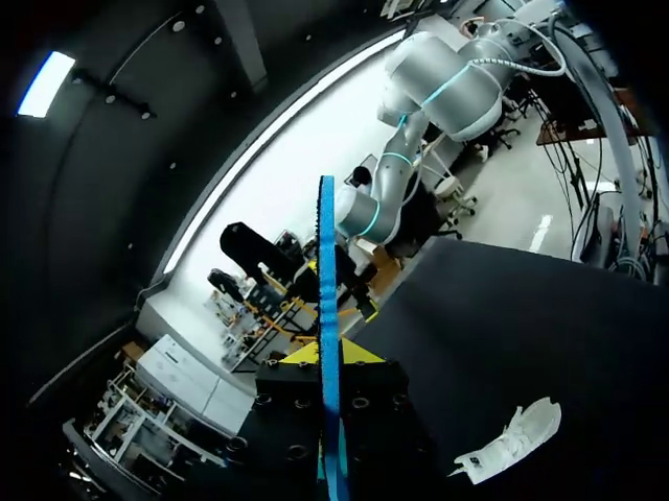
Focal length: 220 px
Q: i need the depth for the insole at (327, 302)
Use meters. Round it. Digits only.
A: 0.08
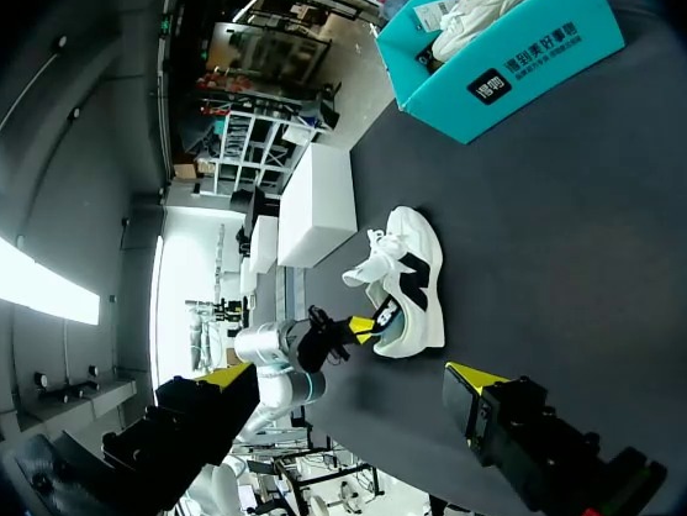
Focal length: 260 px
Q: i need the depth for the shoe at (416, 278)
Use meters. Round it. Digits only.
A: 0.43
